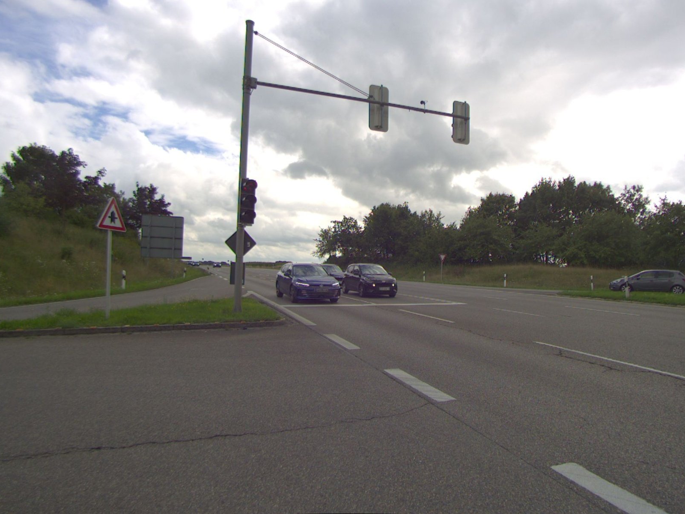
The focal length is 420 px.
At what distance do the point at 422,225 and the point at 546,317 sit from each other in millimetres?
57288

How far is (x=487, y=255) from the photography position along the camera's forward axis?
196ft

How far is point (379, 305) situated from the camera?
1423 cm

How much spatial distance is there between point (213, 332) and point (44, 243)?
899 inches

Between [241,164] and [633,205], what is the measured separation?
58.0 m

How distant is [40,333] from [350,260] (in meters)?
65.0

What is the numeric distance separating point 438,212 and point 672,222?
36.9 metres

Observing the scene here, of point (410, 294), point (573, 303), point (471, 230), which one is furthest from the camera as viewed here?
point (471, 230)

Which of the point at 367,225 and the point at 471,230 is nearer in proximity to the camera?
the point at 471,230

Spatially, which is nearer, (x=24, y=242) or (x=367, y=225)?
(x=24, y=242)

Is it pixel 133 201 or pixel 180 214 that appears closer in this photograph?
pixel 180 214

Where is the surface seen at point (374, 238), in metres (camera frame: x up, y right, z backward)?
(2.71, 4.82, -63.18)

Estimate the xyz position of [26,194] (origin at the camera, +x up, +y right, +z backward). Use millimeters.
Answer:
(5148, -27183, -36899)

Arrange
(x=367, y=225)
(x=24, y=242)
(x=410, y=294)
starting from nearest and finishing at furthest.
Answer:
(x=410, y=294) → (x=24, y=242) → (x=367, y=225)

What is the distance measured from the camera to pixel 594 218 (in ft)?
142

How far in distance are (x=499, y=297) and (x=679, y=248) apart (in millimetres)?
28544

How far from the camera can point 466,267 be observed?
150 ft

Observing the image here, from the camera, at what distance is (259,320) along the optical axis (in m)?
9.91

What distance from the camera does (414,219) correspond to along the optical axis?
62586 millimetres

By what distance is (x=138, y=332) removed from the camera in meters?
8.58

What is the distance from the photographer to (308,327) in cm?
923

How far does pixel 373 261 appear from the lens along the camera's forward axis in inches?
2599

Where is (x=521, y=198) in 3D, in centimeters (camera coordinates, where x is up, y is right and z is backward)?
(823, 2608, -6104)
